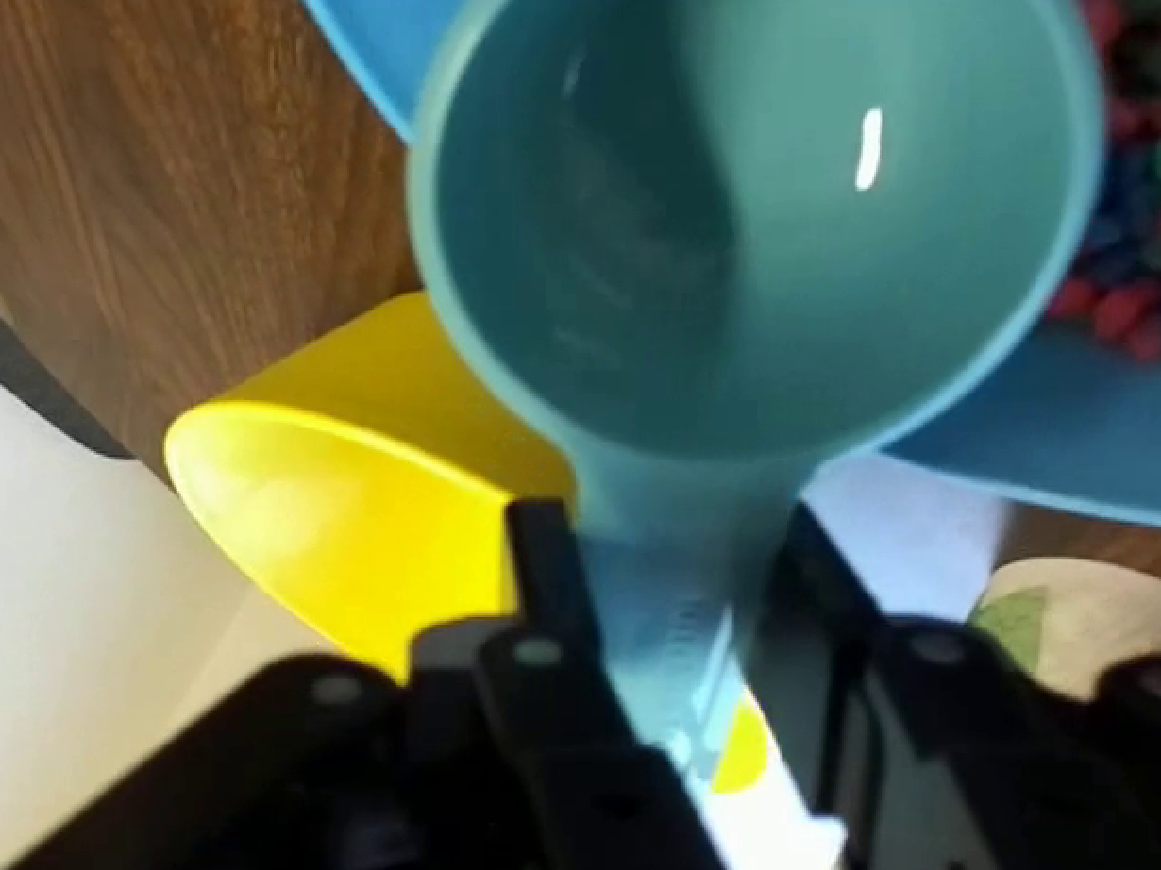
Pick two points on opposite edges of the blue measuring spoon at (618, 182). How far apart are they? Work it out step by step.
Real size ≈ 5.9 cm
Edges: (439, 53), (938, 413)
Size in pixels = sqrt((938 - 439)^2 + (413 - 53)^2) = 615 px
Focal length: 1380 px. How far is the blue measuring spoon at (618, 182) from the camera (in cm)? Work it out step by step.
Depth = focal length * real size / size in pixels = 1380 * 5.9 / 615 = 13.2 cm
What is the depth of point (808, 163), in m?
0.14
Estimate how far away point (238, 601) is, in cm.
216.2
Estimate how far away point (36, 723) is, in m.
1.95
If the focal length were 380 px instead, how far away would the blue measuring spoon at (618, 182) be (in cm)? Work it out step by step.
Depth = focal length * real size / size in pixels = 380 * 5.9 / 615 = 3.6 cm
